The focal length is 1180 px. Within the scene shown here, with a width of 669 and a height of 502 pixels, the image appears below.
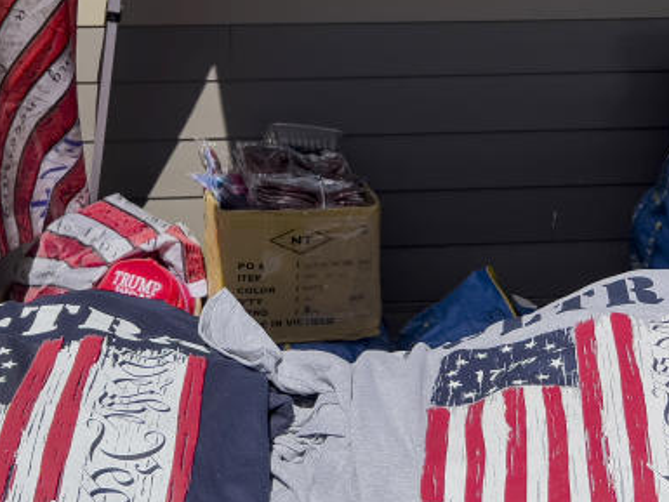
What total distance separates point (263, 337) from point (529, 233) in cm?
253

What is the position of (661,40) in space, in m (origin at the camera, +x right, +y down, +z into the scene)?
(1.09, -0.70, 3.81)

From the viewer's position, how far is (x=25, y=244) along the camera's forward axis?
3.05m

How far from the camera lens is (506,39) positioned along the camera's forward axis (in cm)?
380

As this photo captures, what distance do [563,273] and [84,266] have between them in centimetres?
174

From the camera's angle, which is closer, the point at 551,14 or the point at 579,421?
the point at 579,421

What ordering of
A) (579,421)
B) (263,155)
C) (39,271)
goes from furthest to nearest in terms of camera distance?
1. (263,155)
2. (39,271)
3. (579,421)

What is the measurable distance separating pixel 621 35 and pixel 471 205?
76 centimetres

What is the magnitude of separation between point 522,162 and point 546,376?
256 centimetres

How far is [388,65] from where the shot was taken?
3.81m

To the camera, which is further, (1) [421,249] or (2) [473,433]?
(1) [421,249]

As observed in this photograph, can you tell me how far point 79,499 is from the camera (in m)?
1.25

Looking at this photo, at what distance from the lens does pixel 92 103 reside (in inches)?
154

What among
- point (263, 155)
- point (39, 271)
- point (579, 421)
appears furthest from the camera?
point (263, 155)

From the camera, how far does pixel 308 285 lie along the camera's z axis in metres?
3.39

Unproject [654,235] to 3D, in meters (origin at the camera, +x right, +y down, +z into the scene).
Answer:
(1.01, -0.05, 3.65)

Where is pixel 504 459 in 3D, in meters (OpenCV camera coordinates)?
(0.19, 0.23, 1.32)

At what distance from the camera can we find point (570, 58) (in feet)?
12.5

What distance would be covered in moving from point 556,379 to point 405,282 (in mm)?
2565

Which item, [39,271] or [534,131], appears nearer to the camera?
[39,271]

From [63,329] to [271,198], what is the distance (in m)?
1.91

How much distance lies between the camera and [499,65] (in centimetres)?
382

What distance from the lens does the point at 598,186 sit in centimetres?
394
